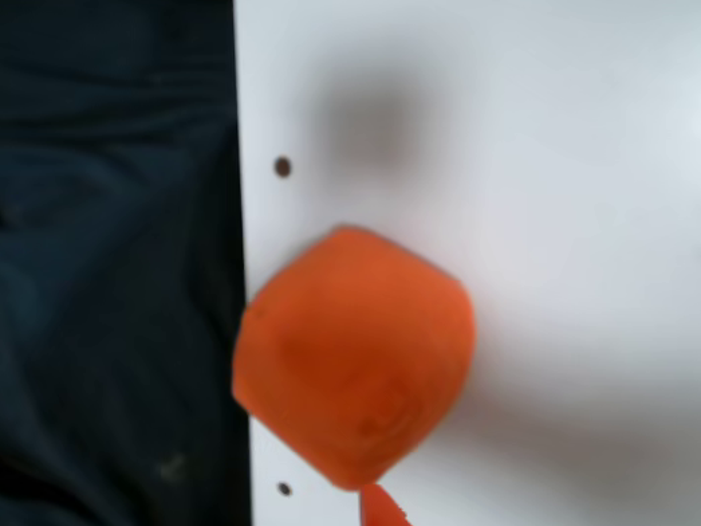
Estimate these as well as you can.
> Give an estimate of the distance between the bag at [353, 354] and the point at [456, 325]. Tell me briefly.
Around 4.4 cm.
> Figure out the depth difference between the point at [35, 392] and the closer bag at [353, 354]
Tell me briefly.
Just about 13.9 cm.
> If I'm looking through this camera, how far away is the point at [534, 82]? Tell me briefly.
Maybe 14.0 cm.
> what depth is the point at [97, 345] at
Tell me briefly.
It's 27.4 cm away.
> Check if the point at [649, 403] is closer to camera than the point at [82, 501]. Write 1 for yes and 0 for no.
1
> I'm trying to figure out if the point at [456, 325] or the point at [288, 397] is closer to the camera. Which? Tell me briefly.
Should be the point at [288, 397].
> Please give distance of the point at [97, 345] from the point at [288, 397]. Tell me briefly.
19.1 cm or so.
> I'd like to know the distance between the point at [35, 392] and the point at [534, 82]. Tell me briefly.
Just about 30.9 cm.
